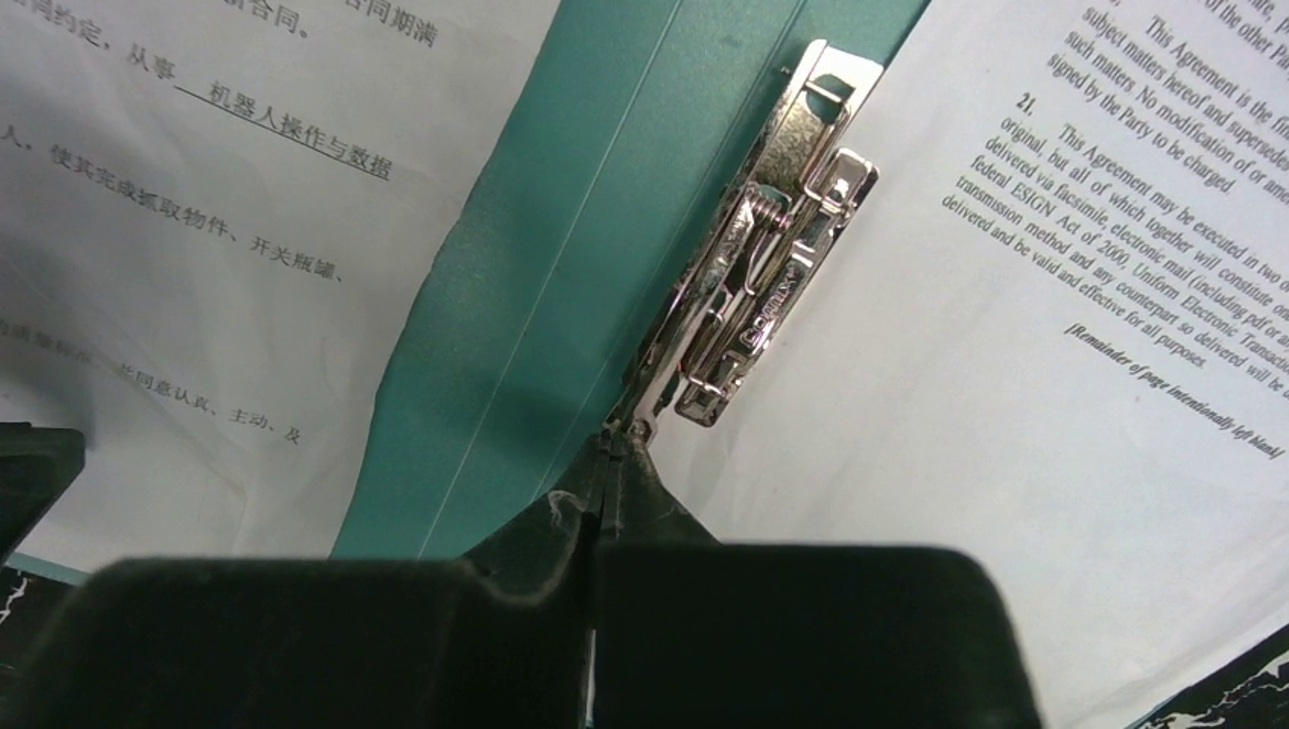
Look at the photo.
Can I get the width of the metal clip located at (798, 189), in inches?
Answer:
Something like 0.9 in.
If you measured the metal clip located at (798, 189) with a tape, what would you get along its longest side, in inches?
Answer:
I'd guess 3.1 in.
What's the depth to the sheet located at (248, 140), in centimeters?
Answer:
Roughly 12.6 cm.
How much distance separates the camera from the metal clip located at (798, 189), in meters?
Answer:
Maybe 0.128 m.
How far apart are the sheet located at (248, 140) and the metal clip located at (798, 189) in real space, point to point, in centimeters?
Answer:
approx 10.7 cm
